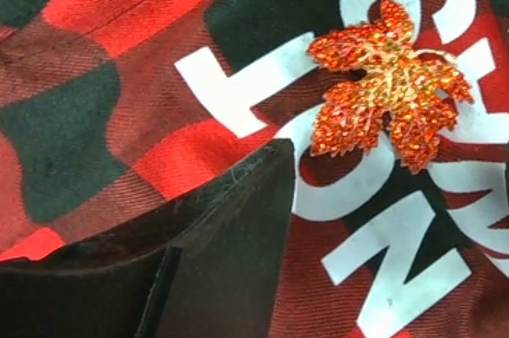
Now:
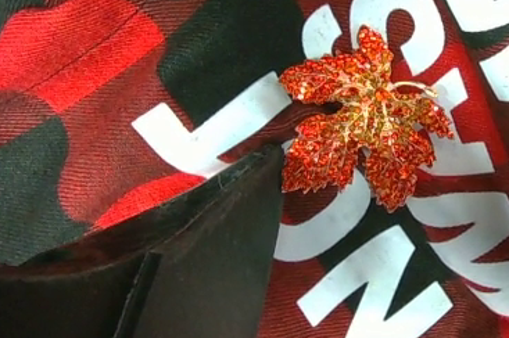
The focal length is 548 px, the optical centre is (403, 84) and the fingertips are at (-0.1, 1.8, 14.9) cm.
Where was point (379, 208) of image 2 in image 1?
[403, 170]
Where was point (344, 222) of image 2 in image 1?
[368, 186]
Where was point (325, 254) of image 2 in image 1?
[349, 216]
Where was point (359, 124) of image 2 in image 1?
[383, 90]
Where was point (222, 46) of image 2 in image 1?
[266, 1]
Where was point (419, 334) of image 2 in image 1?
[438, 299]
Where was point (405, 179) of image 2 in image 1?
[428, 141]
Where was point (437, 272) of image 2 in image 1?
[456, 238]
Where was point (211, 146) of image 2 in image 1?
[244, 97]
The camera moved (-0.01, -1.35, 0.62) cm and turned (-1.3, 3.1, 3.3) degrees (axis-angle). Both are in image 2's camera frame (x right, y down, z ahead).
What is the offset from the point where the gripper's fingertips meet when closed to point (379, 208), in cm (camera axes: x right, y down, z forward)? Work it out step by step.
In image 1: (403, 170)
Lens distortion: small
Without the rotation = (403, 170) rotated by (1.3, -3.1, -3.3) degrees = (378, 158)
Shift in y = 158 - 208 = -50 px
Pixels from centre = 158 - 84 = 74 px
Depth = (focal length · move down - pixels from centre · move ahead) / shift = (548 · (-1.35) - 74 · 0.62) / (-50) = (-739.8 - 45.88) / (-50) = -785.68 / (-50) = 15.7 cm
Right of the camera = (x - centre x) · depth / focal length = (379 - 403) · 15.7 / 548 = -0.7 cm
Down from the camera = (y - centre y) · depth / focal length = (208 - 84) · 15.7 / 548 = 3.6 cm
Offset = (right, down, depth) - fingertips = (-0.7, 3.6, 15.7) - (-0.1, 1.8, 14.9) = (-0.6, 1.8, 0.8) cm
Between the fingers? maybe
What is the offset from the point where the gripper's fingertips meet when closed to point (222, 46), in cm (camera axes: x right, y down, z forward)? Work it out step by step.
In image 1: (266, 1)
Lens distortion: small
Without the rotation = (266, 1) rotated by (1.3, -3.1, -3.3) degrees = (228, -4)
Shift in y = -4 - 46 = -50 px
Pixels from centre = -4 - 84 = -88 px
Depth = (focal length · move down - pixels from centre · move ahead) / shift = (548 · (-1.35) - (-88) · 0.62) / (-50) = (-739.8 - (-54.56)) / (-50) = -685.24 / (-50) = 13.7 cm
Right of the camera = (x - centre x) · depth / focal length = (222 - 403) · 13.7 / 548 = -4.5 cm
Down from the camera = (y - centre y) · depth / focal length = (46 - 84) · 13.7 / 548 = -1.0 cm
Offset = (right, down, depth) - fingertips = (-4.5, -1.0, 13.7) - (-0.1, 1.8, 14.9) = (-4.4, -2.8, -1.2) cm
Between the fingers? no
